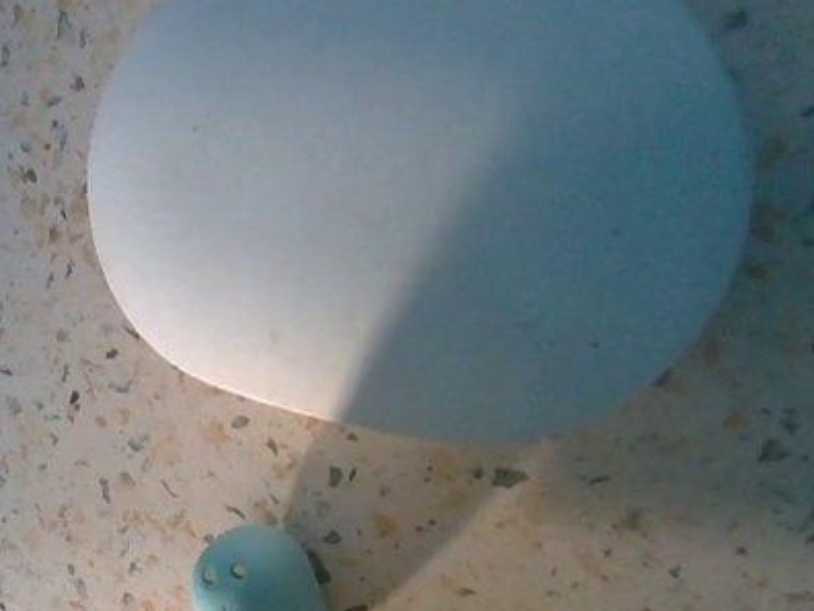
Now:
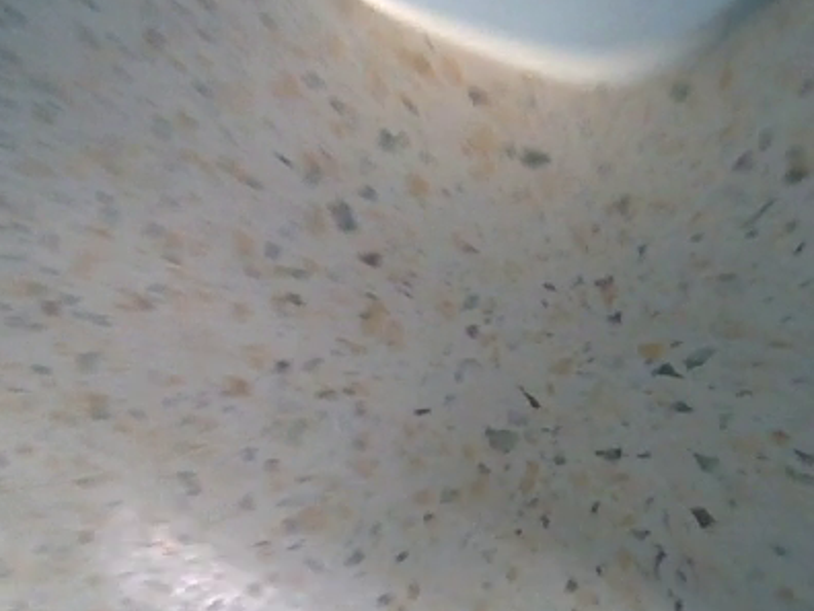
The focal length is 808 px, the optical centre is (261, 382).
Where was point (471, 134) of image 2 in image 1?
[427, 459]
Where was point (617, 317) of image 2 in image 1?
out of view
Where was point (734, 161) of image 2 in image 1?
[758, 451]
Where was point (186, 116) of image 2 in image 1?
[125, 475]
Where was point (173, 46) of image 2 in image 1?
[94, 403]
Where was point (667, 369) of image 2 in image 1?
out of view
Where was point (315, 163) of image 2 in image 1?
[268, 511]
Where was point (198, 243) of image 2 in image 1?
[173, 610]
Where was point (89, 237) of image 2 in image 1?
out of view
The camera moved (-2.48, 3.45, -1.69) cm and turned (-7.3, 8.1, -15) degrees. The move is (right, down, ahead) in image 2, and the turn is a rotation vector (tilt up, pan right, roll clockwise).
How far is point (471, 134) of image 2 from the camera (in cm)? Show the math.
In image 1: (427, 459)
Lens distortion: small
Without the rotation = (427, 459) rotated by (7.3, -8.1, 15) degrees = (299, 381)
Shift in y = 381 - 134 = 247 px
Pixels from centre = 381 - 382 = -1 px
Depth = (focal length * move down - pixels from centre * move ahead) / shift = (808 * 3.45 - (-1) * (-1.69)) / 247 = (2787.6 - 1.69) / 247 = 2785.91 / 247 = 11.3 cm
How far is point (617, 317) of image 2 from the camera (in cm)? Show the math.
In image 1: out of view, so can't triangulate
Estimated depth: about 10.7 cm
